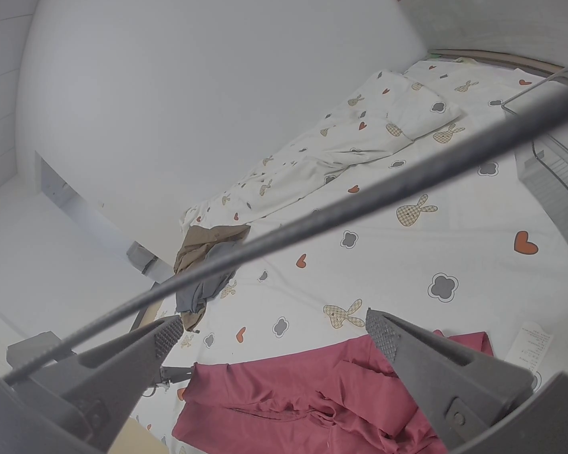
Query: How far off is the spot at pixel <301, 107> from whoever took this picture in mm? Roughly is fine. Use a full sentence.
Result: The spot at pixel <301, 107> is at a depth of 1033 mm.
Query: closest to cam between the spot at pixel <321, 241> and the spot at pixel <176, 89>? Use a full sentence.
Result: For the spot at pixel <321, 241> versus the spot at pixel <176, 89>, closer to the camera is the spot at pixel <321, 241>.
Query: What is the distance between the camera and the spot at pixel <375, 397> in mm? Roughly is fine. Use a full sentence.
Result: Measured from the camera, the spot at pixel <375, 397> is 191 mm away.
